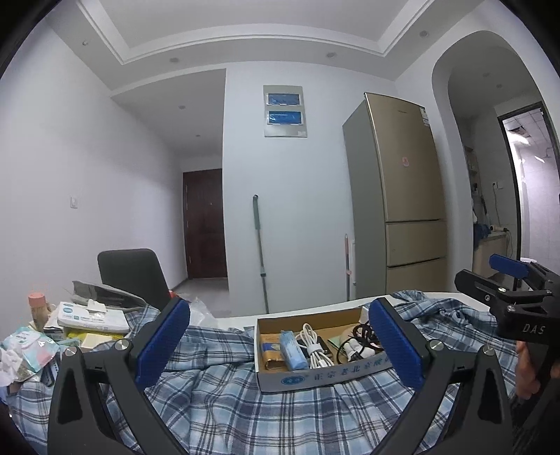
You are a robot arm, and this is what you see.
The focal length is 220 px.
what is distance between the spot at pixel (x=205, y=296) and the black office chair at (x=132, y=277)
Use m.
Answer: approx 2.38 m
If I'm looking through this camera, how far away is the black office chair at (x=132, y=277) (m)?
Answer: It's 0.81 m away.
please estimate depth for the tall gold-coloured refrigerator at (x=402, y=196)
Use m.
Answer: 1.08 m from the camera.
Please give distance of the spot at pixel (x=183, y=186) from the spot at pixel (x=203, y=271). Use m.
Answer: About 1.77 m apart.
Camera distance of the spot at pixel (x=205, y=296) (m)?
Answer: That's 3.03 m.
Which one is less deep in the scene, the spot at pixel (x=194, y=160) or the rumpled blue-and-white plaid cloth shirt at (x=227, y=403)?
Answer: The rumpled blue-and-white plaid cloth shirt at (x=227, y=403), it seems.
